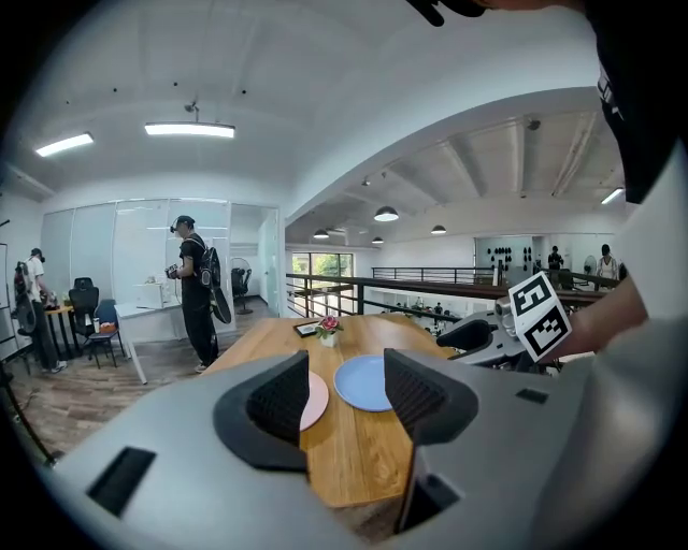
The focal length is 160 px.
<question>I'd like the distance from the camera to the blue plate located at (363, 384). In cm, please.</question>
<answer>The depth is 43.7 cm.</answer>
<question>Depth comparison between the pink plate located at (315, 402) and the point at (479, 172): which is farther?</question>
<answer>The point at (479, 172) lies farther out.</answer>
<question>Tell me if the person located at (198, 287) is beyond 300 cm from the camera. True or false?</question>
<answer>False</answer>
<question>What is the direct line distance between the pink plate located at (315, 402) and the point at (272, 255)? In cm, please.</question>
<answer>roughly 319.9 cm</answer>
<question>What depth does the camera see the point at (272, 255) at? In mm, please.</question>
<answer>The depth is 3138 mm.</answer>
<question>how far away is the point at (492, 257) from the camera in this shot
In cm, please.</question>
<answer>523.4 cm from the camera.</answer>
